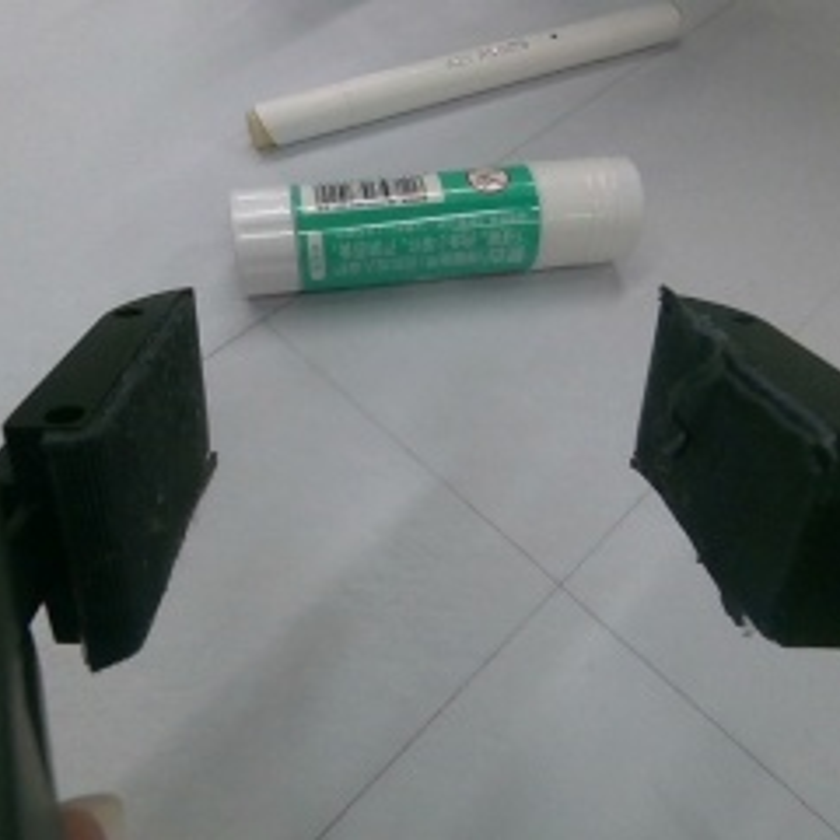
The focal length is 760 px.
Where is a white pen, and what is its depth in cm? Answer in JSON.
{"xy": [383, 96], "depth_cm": 22.0}
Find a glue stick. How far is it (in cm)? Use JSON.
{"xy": [526, 218], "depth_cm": 17.5}
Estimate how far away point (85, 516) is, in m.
0.08
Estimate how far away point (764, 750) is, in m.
0.13
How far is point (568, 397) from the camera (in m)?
0.17
